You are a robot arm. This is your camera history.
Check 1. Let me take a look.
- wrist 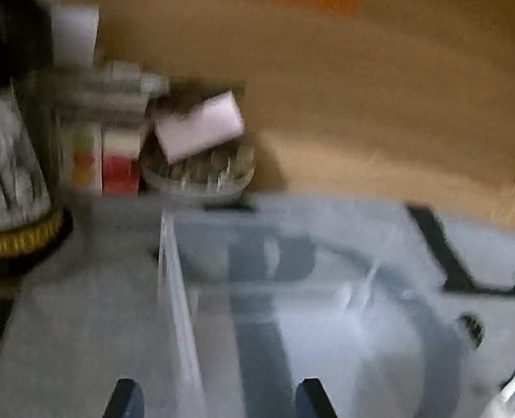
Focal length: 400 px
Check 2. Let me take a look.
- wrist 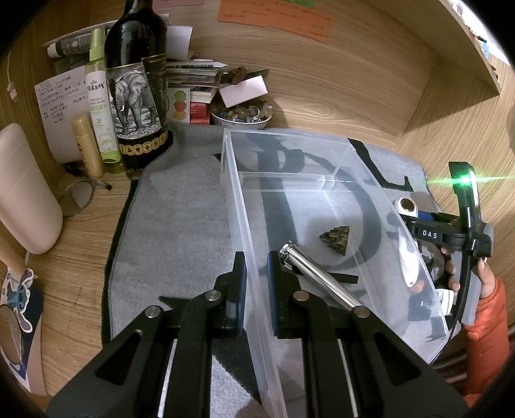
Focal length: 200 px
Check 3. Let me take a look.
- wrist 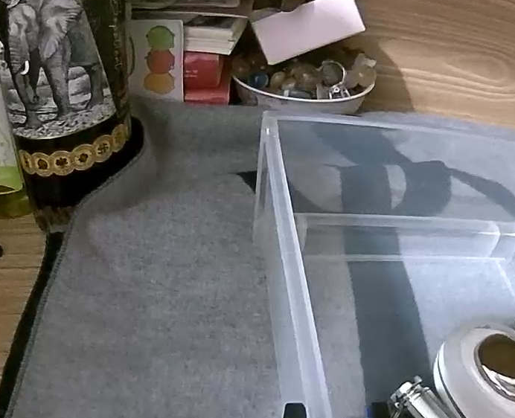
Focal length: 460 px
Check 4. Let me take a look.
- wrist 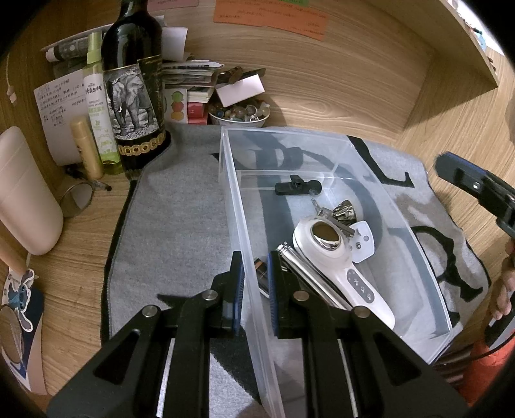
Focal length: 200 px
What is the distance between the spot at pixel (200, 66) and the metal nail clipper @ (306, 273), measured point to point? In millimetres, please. 279 millimeters
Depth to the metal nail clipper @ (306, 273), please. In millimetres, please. 165 millimeters
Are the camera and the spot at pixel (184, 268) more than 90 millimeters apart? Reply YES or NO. YES
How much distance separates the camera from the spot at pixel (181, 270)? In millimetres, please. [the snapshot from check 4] 164 millimeters
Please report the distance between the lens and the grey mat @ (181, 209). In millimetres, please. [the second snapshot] 206 millimeters
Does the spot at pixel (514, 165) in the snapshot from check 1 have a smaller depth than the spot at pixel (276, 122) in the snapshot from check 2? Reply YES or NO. NO
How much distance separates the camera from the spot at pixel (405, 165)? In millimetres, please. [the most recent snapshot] 371 millimeters
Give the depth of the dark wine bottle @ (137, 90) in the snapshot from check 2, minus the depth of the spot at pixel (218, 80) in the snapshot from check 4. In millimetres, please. -116 millimeters
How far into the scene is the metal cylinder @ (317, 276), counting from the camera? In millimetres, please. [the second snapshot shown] 165 millimeters
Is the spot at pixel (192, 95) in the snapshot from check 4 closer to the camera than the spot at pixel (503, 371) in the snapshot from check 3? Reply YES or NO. NO
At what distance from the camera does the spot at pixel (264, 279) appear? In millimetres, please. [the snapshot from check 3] 225 millimeters
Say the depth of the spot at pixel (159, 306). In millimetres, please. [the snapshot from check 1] 260 millimeters
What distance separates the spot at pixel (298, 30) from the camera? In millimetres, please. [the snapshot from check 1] 378 millimeters
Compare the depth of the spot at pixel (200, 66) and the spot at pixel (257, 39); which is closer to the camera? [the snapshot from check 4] The spot at pixel (200, 66)
